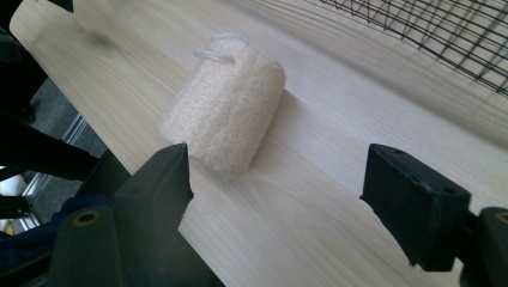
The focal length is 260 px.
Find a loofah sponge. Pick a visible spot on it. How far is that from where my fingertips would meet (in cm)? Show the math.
Where the fingertips would meet: at (274, 158), depth ≈ 11.2 cm
Loofah sponge: at (217, 116), depth ≈ 15.2 cm
Ahead = object depth - fingertip depth = 15.2 - 11.2 = 4.0 cm
Right of the fingertips ≈ -3.0 cm
Down from the fingertips ≈ -2.2 cm
Straight-line distance = sqrt(ahead^2 + right^2 + down^2) = sqrt(4.0^2 + (-3.0)^2 + (-2.2)^2) = 5.5 cm
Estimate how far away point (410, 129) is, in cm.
16.7
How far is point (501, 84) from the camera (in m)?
0.155
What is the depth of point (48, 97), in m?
1.241
